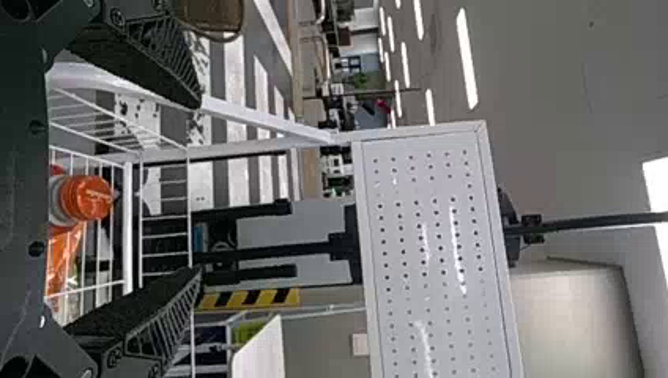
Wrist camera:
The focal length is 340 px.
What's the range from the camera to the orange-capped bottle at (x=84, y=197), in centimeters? about 26.9 centimeters
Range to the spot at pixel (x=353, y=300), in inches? about 82.8 inches
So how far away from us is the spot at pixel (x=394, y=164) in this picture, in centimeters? about 47.9 centimeters
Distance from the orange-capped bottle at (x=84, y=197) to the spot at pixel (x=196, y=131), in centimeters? about 261.7 centimeters
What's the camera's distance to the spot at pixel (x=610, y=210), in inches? about 80.0 inches
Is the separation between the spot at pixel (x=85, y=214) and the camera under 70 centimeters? yes
